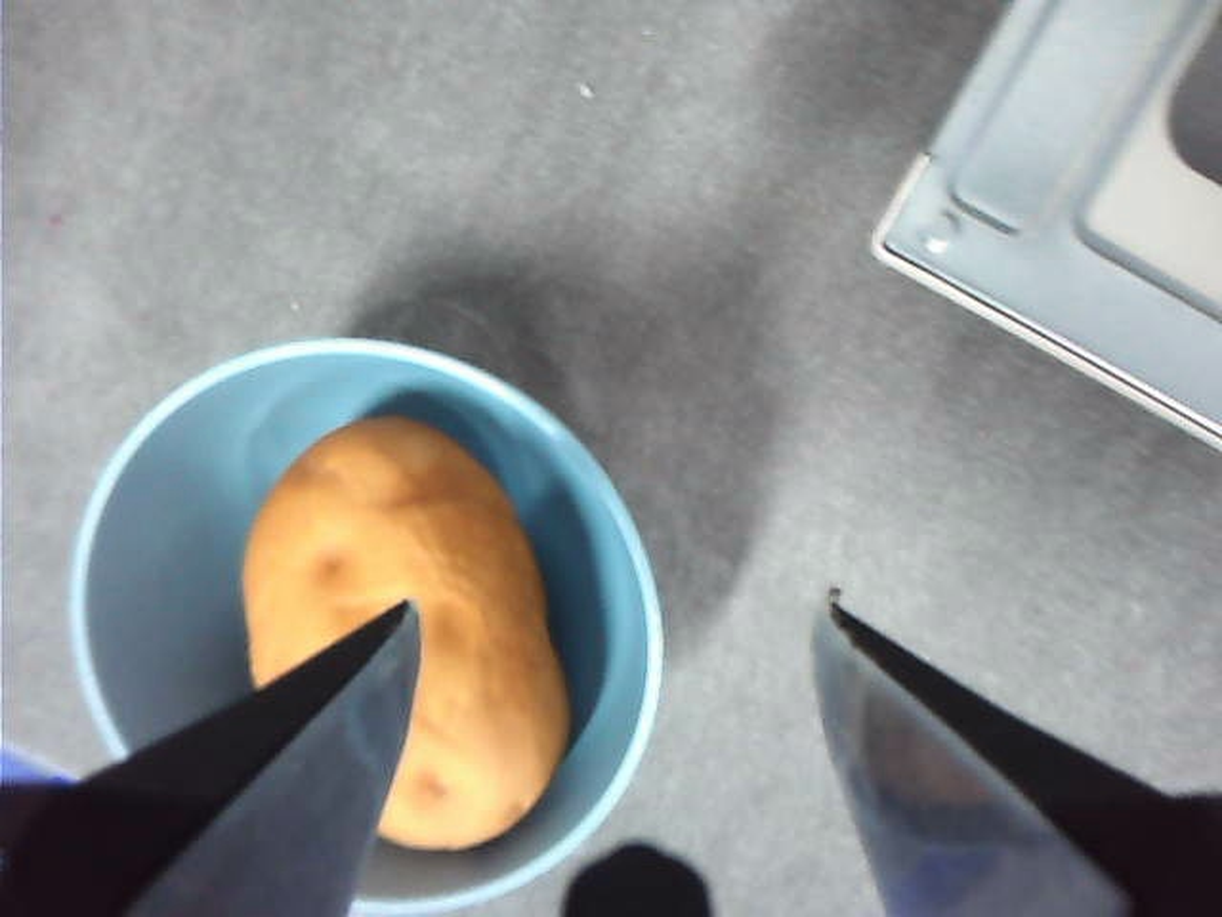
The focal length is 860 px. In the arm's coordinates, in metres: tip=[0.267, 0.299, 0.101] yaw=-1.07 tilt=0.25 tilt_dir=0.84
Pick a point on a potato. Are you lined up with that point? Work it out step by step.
Potato: pixel (455, 660)
Where the gripper would land: (638, 570)
Gap right in the picture ≈ -0.034 m
Gap up in the picture ≈ -0.017 m
Picture right, in the arm's axes = (cos(yaw), sin(yaw)) = (cos(-1.07), sin(-1.07)) = (0.480, -0.877)
Picture up, in the arm's axes = (-sin(yaw), cos(yaw)) = (0.877, 0.480)
Move = gap right × picture right + gap up × picture up = -0.034 × (0.480, -0.877) + (-0.017) × (0.877, 0.480) = (-0.031, 0.022) m
New position = tip + move = (0.267, 0.299) + (-0.031, 0.022) = (0.236, 0.321) m
Distance to move = √((-0.031)² + 0.022²) = 0.038 m
Lined up (within 0.02 m)? 0.038 ≥ 0.02, so no
